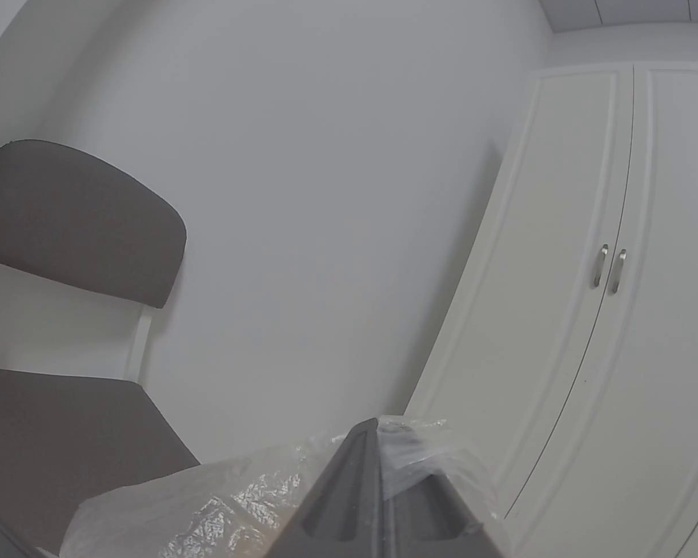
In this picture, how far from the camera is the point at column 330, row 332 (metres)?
0.87 metres
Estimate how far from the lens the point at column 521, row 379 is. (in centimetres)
62 centimetres
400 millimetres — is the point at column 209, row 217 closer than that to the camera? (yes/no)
No
